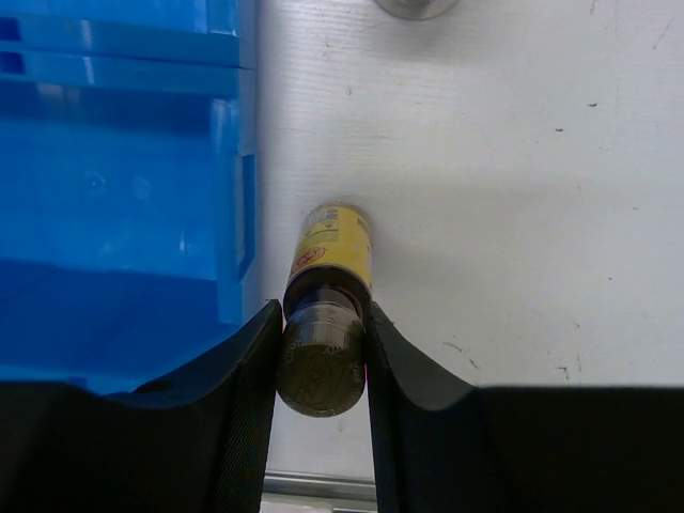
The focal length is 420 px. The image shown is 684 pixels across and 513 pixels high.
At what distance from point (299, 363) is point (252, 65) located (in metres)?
0.171

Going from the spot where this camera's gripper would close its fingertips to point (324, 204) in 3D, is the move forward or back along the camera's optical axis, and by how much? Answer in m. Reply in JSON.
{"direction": "forward", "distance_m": 0.112}

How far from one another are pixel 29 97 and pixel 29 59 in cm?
14.1

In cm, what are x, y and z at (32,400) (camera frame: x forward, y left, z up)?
(3.3, 2.5, -1.1)

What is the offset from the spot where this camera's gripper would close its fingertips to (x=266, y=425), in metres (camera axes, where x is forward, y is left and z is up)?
(-0.052, 0.011, -0.021)

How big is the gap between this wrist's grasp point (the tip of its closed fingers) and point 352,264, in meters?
0.028

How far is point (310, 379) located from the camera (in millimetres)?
126

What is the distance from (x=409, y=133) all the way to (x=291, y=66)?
0.263 ft

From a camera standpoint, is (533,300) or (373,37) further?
(533,300)

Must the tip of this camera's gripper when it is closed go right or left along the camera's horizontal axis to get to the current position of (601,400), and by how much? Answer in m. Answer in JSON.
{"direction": "right", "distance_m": 0.027}

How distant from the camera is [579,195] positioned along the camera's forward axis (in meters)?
0.264

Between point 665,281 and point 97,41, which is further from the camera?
point 665,281

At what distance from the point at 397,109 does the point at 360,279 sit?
13.3 centimetres

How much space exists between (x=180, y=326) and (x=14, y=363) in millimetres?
79

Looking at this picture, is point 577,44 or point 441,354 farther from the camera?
point 441,354

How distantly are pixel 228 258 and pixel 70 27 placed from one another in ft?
0.407

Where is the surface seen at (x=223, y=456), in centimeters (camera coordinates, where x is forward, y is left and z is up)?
(6.3, 1.8, -2.9)

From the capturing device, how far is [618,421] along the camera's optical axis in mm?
32

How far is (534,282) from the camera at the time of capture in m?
0.288

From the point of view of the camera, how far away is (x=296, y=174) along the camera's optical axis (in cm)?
26.8

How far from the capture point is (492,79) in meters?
0.241

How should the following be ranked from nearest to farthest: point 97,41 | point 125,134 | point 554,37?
1. point 97,41
2. point 554,37
3. point 125,134

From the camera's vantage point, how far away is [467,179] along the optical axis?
10.37 inches

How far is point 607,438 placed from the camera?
0.032 m

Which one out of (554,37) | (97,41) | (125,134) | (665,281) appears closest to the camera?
(97,41)

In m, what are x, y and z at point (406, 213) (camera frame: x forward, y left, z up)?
(0.274, -0.042, 0.032)

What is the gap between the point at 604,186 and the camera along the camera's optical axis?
0.261 meters
